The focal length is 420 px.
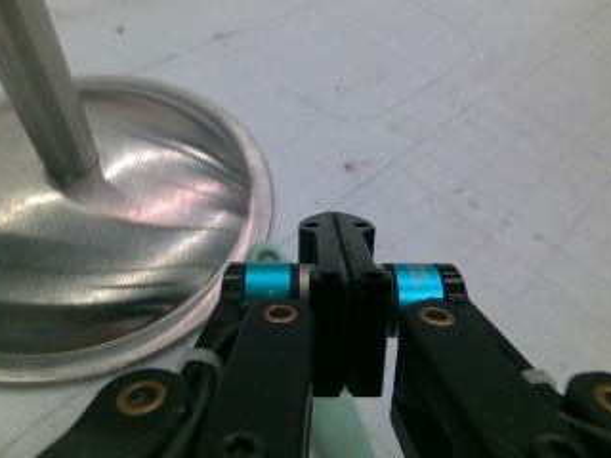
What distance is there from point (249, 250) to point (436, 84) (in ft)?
0.526

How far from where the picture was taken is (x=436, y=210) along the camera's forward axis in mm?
185

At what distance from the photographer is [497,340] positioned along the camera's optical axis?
69mm

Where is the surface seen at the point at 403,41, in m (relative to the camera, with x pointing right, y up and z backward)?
(0.063, 0.121, -0.268)

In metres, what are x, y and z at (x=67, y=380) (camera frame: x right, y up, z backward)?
(-0.071, -0.046, -0.121)

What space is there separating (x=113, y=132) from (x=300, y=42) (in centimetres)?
12.8

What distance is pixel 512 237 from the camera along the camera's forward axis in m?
0.183

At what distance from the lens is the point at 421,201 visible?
18.7 centimetres

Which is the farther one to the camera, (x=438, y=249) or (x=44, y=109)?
(x=438, y=249)

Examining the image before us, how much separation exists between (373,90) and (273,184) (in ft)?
0.303

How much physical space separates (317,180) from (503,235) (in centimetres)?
8.4

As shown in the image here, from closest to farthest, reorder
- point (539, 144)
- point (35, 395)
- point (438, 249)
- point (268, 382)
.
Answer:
point (268, 382) < point (35, 395) < point (438, 249) < point (539, 144)

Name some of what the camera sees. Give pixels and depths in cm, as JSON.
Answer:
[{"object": "green handle", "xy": [337, 420], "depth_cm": 12.7}]

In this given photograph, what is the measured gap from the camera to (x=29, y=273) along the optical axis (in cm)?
13.1

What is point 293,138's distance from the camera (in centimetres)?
19.9

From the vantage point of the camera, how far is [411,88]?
0.779ft

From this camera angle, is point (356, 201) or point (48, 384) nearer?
point (48, 384)

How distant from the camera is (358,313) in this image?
0.078 m
